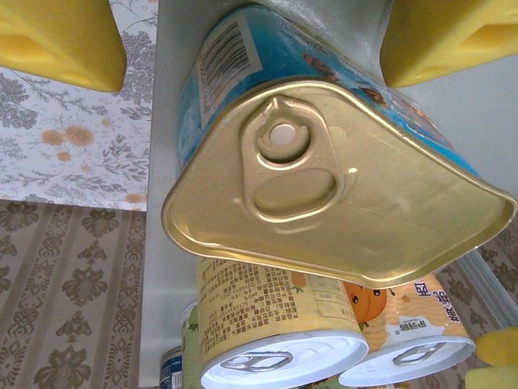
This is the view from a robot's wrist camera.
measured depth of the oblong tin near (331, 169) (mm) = 66
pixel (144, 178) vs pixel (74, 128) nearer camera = pixel (74, 128)
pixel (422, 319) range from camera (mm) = 151
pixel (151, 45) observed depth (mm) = 420
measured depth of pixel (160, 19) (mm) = 87
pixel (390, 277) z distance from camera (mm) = 104
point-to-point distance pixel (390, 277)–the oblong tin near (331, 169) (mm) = 58
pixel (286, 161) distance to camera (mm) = 65
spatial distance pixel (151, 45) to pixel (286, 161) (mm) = 430
